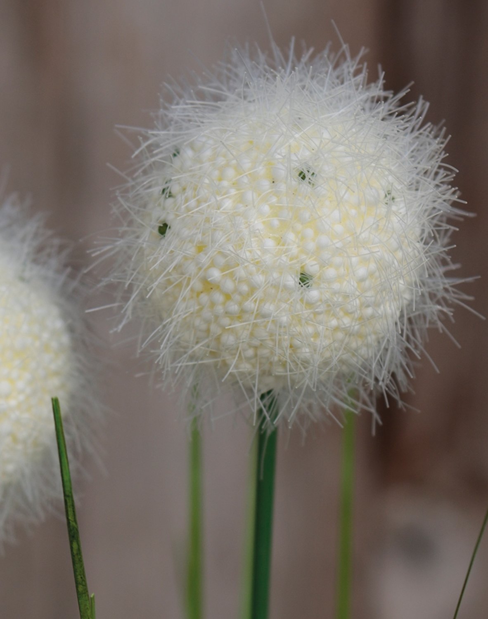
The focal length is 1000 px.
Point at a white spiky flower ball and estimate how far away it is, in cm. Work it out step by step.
Position in the image: (288, 231)
Endpoints: (288, 420), (292, 46)
Apparent span = √((292 - 288)² + (420 - 46)²) = 374 px
Physical span ≈ 6.0 cm
Distance = focal length × physical span / apparent span = 1000 × 6.0 / 374 = 16.0 cm
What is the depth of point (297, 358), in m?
0.158
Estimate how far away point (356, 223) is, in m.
0.155
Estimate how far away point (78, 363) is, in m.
0.188
